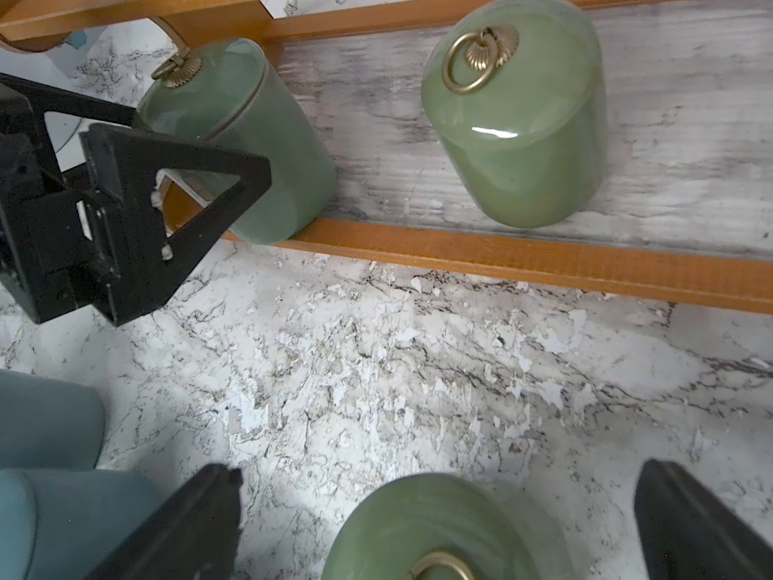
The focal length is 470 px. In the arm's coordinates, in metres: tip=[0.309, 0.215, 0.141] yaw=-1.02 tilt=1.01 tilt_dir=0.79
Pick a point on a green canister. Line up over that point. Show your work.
Green canister: pixel (434, 564)
Where the gripper would land: (533, 502)
Offset right in the image ≈ -0.010 m
Offset up in the image ≈ -0.014 m
Image right, in the arm's axes = (cos(yaw), sin(yaw)) = (cos(-1.02), sin(-1.02)) = (0.523, -0.852)
Image up, in the arm's axes = (-sin(yaw), cos(yaw)) = (0.852, 0.523)
Move = offset right × image right + offset up × image up = -0.010 × (0.523, -0.852) + (-0.014) × (0.852, 0.523) = (-0.017, 0.001) m
New position = tip + move = (0.309, 0.215) + (-0.017, 0.001) = (0.292, 0.216) m
Distance to move = √((-0.017)² + 0.001²) = 0.017 m
Lined up already (within 0.02 m)? 0.017 < 0.02, so yes
